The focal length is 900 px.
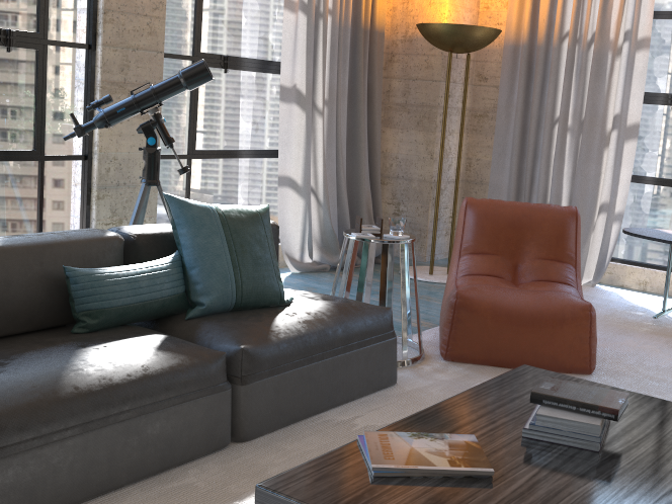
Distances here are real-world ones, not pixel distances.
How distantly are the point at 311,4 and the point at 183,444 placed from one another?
391cm

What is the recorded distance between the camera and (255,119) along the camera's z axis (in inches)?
246

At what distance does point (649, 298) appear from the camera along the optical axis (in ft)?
21.0

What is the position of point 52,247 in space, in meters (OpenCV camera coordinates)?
(-1.01, -0.02, 3.23)

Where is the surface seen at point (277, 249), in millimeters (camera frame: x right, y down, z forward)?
(-265, -12, 4116)

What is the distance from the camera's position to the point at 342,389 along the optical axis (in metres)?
3.71

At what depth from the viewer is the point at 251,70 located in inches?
241

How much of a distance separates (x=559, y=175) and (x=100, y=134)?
3.40 m

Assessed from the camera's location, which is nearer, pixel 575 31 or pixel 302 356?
pixel 302 356

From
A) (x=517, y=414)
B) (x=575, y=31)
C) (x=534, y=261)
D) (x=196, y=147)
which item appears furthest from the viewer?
(x=575, y=31)

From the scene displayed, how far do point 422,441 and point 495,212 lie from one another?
2.66 metres

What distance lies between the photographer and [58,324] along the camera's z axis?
328cm

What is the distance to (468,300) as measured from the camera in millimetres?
4419

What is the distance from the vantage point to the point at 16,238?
3.20m

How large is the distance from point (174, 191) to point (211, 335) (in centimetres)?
259

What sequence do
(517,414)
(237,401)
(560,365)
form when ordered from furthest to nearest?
(560,365), (237,401), (517,414)

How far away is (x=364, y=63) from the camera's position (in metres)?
6.74

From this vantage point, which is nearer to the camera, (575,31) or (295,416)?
(295,416)

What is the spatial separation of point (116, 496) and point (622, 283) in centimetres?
492

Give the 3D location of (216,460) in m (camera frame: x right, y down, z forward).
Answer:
(-0.41, 0.71, 3.11)

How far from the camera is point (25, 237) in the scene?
10.6ft

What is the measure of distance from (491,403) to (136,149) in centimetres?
318

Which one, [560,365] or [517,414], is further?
[560,365]
